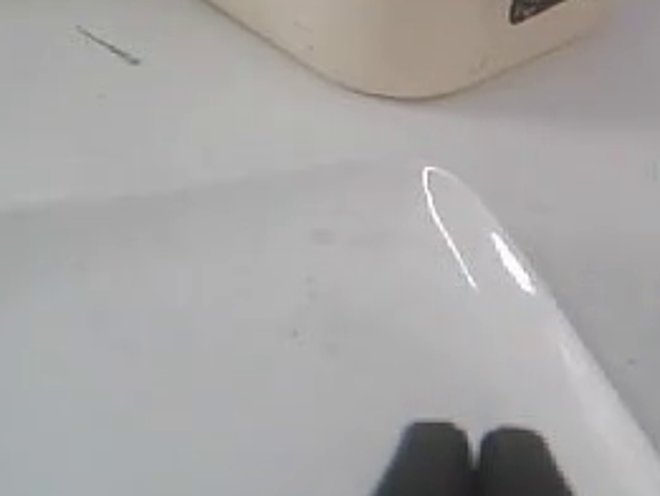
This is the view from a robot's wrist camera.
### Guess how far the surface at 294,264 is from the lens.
0.394 m

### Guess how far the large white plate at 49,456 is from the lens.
0.332 m

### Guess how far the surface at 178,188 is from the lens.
0.425 m

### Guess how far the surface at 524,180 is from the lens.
0.439 m

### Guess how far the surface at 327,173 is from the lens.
0.426 m

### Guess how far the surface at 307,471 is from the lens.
0.330 m

